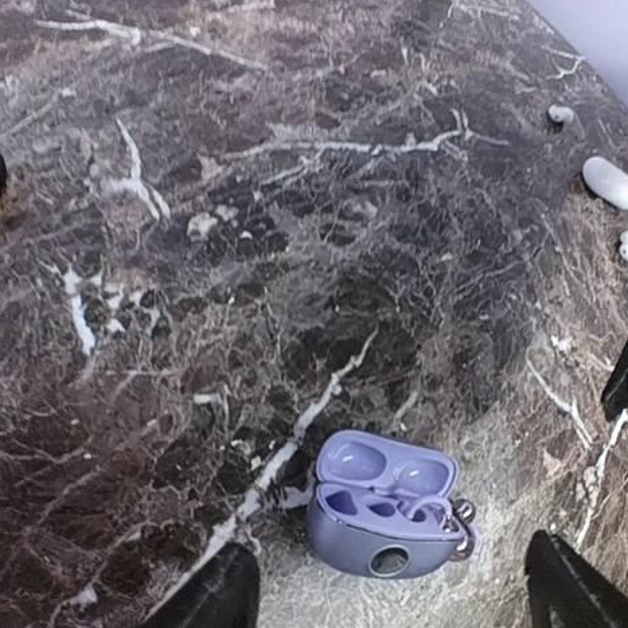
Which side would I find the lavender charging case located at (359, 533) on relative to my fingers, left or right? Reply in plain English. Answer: The lateral correction needed for the lavender charging case is to the left.
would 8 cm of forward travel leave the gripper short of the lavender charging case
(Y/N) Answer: N
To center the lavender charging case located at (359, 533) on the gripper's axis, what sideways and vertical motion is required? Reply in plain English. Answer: The in-plane displacement from the gripper axis to the lavender charging case located at (359, 533) amounts to 1.1 cm left and 4.1 cm down.
